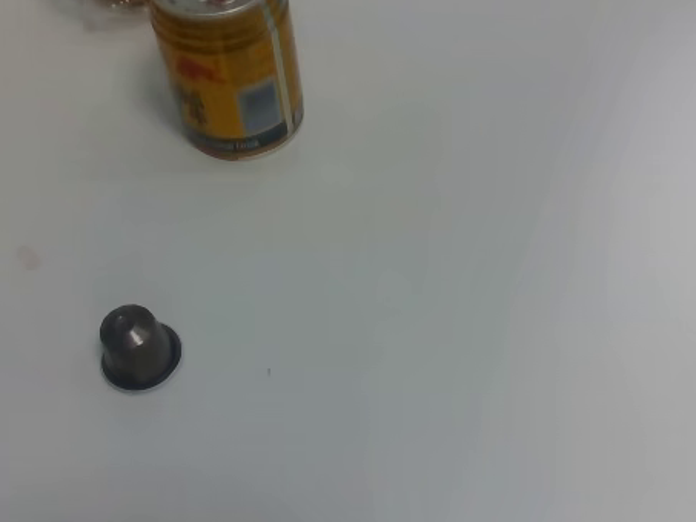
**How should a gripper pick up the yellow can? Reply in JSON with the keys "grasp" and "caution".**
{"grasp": "close around the sides of the can", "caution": "grip gently and keep it upright in case it is open or full"}

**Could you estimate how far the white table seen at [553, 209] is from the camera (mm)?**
465 millimeters

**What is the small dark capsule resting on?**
A white surface

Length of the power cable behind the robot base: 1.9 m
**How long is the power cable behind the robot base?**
The power cable behind the robot base is 1.9 m long.

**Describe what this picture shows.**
A gold-yellow drink can and a small dark capsule stand on a white surface that is otherwise mostly empty, with part of something brownish at the top left edge.

